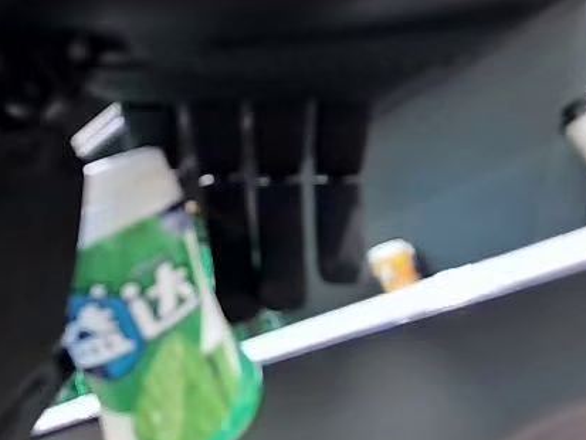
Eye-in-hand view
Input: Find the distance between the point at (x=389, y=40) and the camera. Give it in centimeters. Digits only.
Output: 6.0
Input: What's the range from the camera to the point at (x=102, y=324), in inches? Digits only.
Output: 3.2
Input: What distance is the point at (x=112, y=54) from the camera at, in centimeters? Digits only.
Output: 5.7
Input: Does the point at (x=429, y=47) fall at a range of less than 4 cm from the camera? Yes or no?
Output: no
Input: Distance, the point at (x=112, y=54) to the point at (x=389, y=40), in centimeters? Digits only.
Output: 3.9
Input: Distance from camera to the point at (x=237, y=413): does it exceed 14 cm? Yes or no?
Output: no
